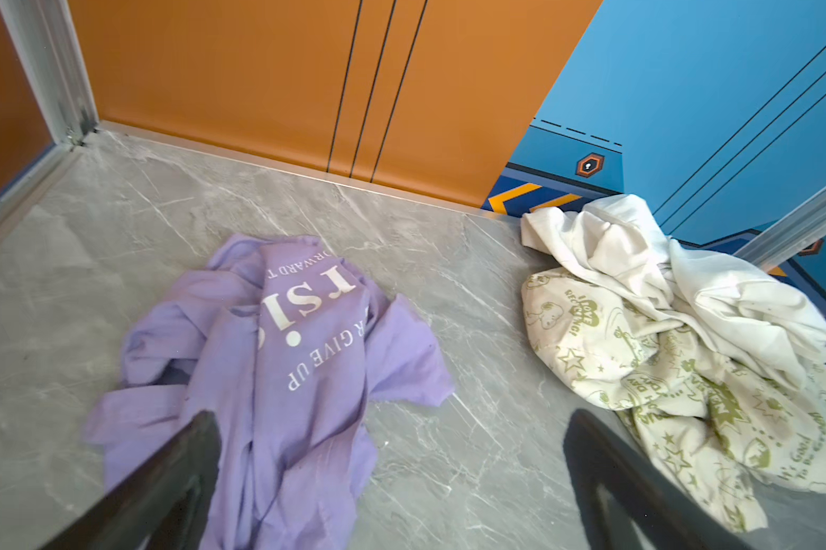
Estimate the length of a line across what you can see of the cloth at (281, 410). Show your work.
True size: about 20.9 cm
Endpoints: (146, 316), (370, 472)
Apparent size = sqrt((370 - 146)^2 + (472 - 316)^2) = 273 px
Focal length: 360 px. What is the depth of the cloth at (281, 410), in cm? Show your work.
Depth = focal length * true size / apparent size = 360 * 20.9 / 273 = 27.6 cm
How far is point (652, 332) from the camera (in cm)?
41.0
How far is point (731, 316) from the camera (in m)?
0.375
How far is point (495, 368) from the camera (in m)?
0.406
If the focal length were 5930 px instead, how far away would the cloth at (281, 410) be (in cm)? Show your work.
Depth = focal length * true size / apparent size = 5930 * 20.9 / 273 = 454.0 cm
